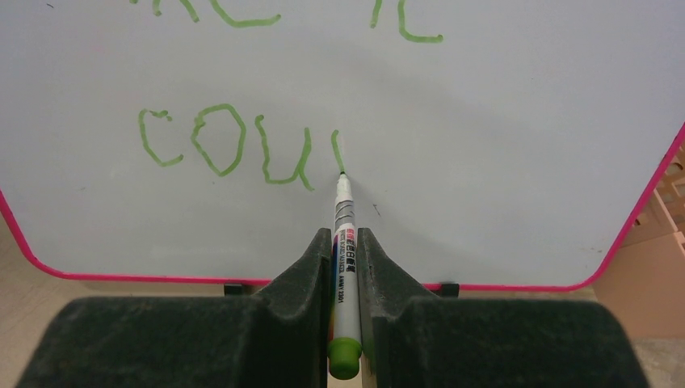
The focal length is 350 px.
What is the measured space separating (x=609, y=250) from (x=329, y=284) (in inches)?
10.02

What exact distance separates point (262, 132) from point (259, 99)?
1.9 cm

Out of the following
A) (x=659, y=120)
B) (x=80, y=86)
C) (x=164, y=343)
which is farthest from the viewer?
(x=659, y=120)

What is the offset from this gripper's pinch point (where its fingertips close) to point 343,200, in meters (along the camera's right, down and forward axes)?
(-0.001, -0.015, 0.030)

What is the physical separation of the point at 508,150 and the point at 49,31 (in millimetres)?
255

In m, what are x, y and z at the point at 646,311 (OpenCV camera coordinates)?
(0.226, 0.084, 0.262)

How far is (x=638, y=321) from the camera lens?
10.62 inches

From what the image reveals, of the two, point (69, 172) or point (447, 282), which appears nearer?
point (69, 172)

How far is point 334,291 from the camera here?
0.346 ft

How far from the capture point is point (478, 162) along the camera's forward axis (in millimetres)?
218

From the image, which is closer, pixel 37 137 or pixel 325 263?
pixel 325 263

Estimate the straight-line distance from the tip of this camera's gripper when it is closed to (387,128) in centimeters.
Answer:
8.3

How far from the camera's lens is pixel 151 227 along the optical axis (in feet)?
0.757

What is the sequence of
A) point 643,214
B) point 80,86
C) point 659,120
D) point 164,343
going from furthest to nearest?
point 643,214, point 659,120, point 80,86, point 164,343

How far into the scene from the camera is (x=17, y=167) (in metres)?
0.205

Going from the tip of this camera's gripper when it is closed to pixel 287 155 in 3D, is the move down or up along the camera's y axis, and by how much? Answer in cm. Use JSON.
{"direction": "up", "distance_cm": 4.2}

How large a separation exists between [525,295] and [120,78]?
330 millimetres

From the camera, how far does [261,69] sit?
185 millimetres

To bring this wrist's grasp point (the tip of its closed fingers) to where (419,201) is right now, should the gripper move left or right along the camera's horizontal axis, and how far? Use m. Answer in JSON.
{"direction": "right", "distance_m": 0.048}

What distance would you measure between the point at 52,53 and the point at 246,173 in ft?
0.369

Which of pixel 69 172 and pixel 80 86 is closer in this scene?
pixel 80 86

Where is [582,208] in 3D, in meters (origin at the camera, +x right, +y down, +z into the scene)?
(0.160, 0.006, 0.239)

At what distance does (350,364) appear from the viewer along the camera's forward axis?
8.2 centimetres

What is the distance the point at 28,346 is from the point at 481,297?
0.346 meters

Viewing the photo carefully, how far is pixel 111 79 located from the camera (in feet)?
0.601

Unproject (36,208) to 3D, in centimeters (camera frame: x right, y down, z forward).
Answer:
(-19.7, 0.5, 21.9)

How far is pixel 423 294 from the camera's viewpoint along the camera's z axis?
0.267ft
